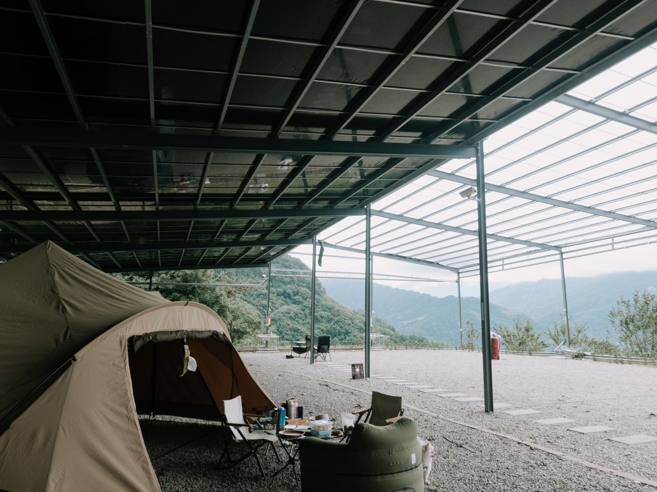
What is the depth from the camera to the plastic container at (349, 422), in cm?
504.5
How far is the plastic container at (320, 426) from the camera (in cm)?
434.4
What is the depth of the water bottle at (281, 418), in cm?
450.0
